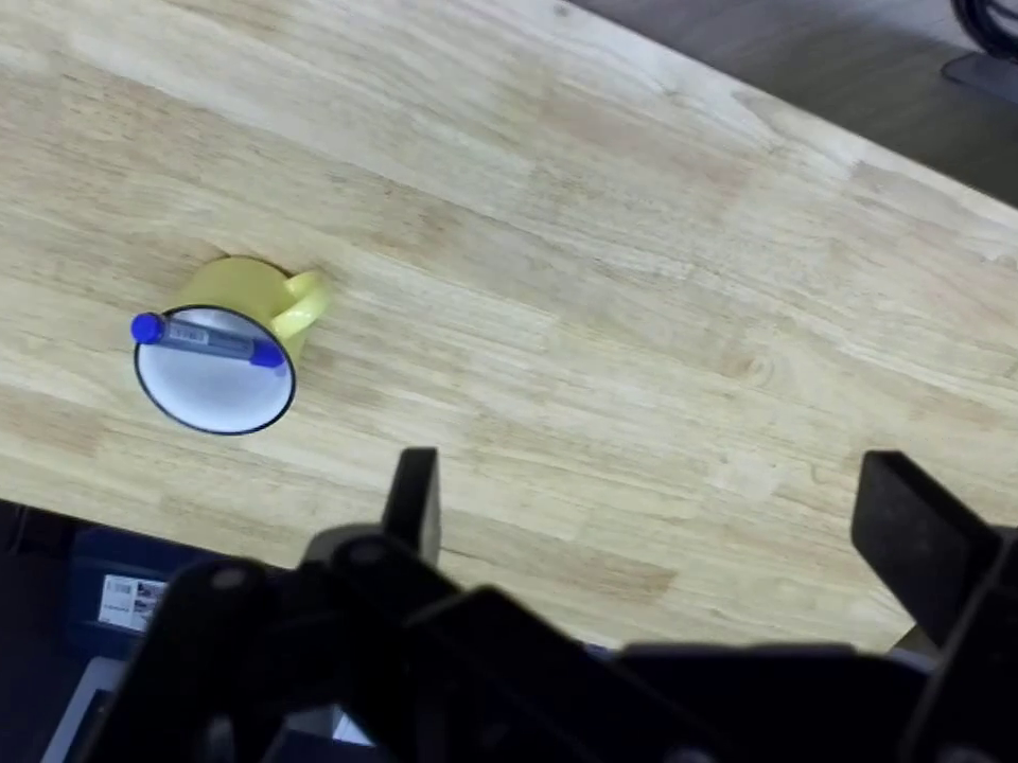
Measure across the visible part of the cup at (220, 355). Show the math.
True span ≈ 11.9 cm
Edge pixels: (194, 428), (256, 258)
Apparent span = √((256 - 194)² + (428 - 258)²) = 181 px
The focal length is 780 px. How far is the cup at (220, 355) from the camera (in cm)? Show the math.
Distance = focal length × true span / apparent span = 780 × 11.9 / 181 = 51.3 cm
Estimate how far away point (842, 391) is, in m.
0.613
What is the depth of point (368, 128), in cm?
48.8
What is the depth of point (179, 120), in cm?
48.0
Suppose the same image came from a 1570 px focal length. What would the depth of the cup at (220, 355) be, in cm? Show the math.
Distance = focal length × true span / apparent span = 1570 × 11.9 / 181 = 103.2 cm
